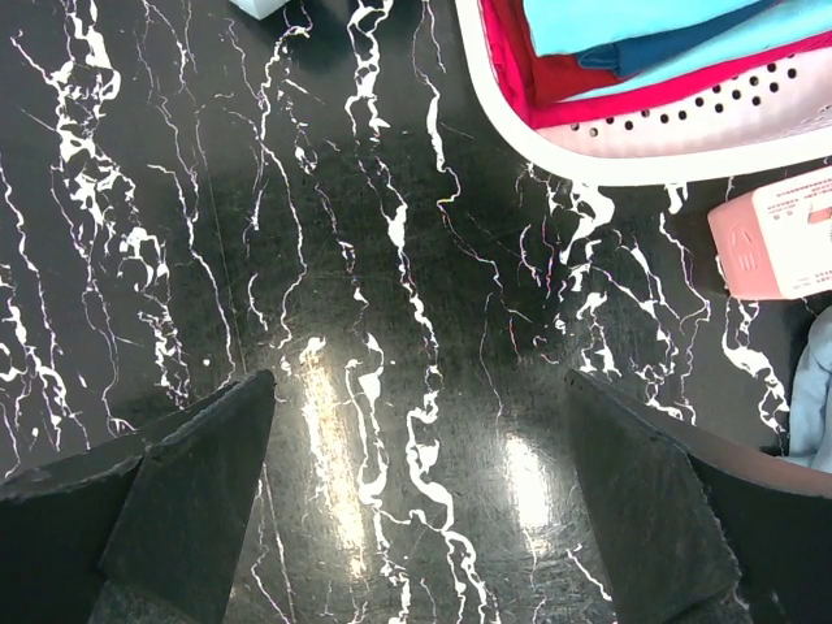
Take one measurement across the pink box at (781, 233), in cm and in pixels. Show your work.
True span ≈ 6.0 cm
Edges: (767, 185), (800, 298)
Apparent span = √((800 − 767)² + (298 − 185)²) = 118 px
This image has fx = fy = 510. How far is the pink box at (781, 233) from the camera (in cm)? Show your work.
Depth = focal length × true span ÷ apparent span = 510 × 6.0 ÷ 118 = 25.9 cm
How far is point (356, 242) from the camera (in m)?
0.345
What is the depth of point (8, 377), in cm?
38.7
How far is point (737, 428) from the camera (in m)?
0.324
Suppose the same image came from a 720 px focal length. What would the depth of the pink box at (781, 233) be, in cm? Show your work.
Depth = focal length × true span ÷ apparent span = 720 × 6.0 ÷ 118 = 36.6 cm
